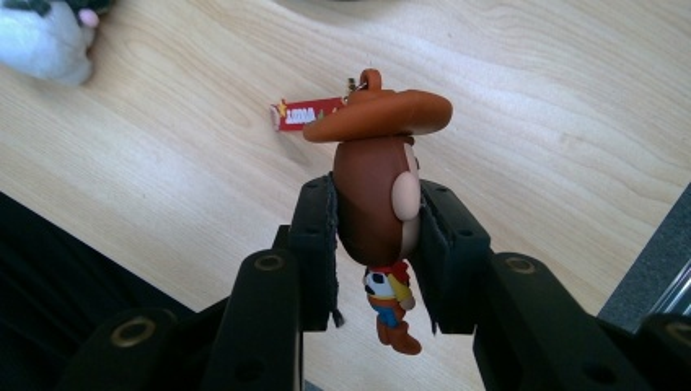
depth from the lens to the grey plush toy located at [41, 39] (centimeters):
20.2
